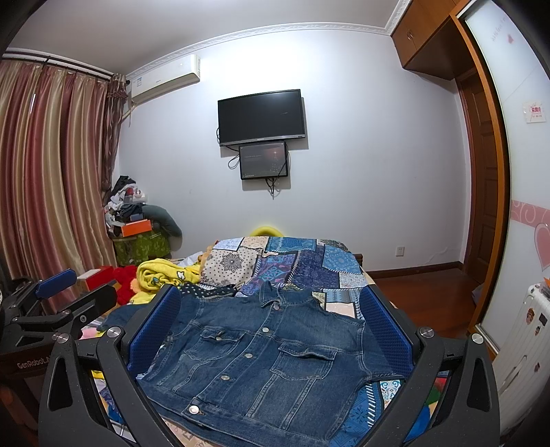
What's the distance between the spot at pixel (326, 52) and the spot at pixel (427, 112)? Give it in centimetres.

around 109.9 centimetres

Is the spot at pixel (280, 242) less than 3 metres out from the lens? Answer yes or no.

yes

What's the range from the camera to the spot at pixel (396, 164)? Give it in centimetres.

around 154.3 centimetres

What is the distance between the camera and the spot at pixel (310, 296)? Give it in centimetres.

around 62.0 centimetres

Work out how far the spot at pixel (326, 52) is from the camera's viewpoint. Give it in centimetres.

around 139.8 centimetres

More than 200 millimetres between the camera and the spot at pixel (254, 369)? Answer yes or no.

yes

